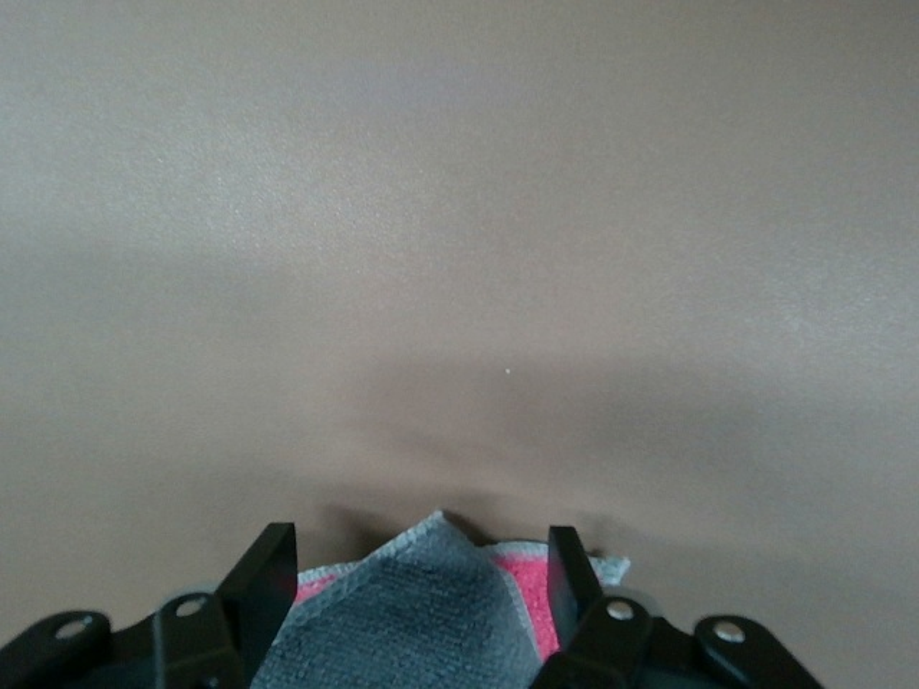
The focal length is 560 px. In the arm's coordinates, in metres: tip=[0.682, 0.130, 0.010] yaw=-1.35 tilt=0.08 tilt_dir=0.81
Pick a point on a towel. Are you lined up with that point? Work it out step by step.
Towel: pixel (409, 616)
Going straight down, the gripper lands at: (426, 548)
Error right in the image ≈ -0.005 m
Error up in the image ≈ -0.016 m
Image right, in the arm's axes = (cos(yaw), sin(yaw)) = (cos(-1.35), sin(-1.35)) = (0.219, -0.976)
Image up, in the arm's axes = (-sin(yaw), cos(yaw)) = (0.976, 0.219)
Move = error right · image right + error up · image up = -0.005 · (0.219, -0.976) + (-0.016) · (0.976, 0.219) = (-0.017, 0.001) m
Target = tip + move = (0.682, 0.130) + (-0.017, 0.001) = (0.665, 0.131) m
Length of the move = √((-0.017)² + 0.001²) = 0.017 m
Lined up (within 0.02 m)? 0.017 < 0.02, so yes
